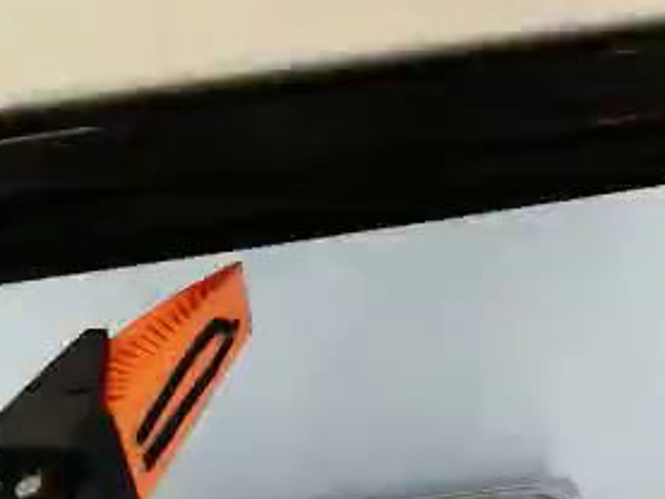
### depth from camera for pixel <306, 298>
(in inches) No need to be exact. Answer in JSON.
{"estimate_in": 38}

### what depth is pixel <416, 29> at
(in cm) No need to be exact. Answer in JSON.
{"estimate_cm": 12}

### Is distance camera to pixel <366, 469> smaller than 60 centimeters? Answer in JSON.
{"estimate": false}

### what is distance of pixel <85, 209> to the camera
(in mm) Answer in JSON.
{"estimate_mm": 153}

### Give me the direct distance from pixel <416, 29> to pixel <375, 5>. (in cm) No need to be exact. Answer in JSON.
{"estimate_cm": 1}

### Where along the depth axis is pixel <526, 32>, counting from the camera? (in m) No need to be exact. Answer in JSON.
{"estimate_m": 0.12}

